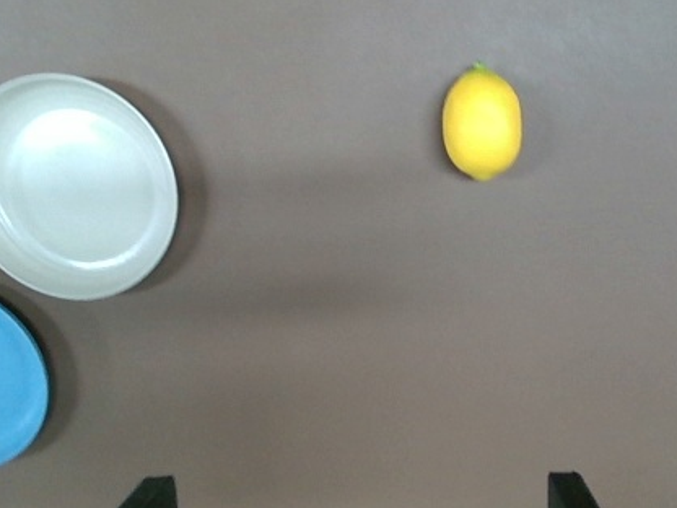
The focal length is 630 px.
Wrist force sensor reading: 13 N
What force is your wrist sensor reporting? My wrist force sensor reports 13 N.
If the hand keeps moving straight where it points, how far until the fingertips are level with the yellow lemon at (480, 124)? ~34.6 cm.
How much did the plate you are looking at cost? I can't tell its price from a photo.
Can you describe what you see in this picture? A yellow lemon, a white plate and part of a round blue item lie on a plain grey-brown surface, with two dark gripper tips at the bottom edge.
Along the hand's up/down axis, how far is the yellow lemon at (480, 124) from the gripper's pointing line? Up: 12.1 cm.
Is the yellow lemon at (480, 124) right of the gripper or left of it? Right.
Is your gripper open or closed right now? My gripper is open.
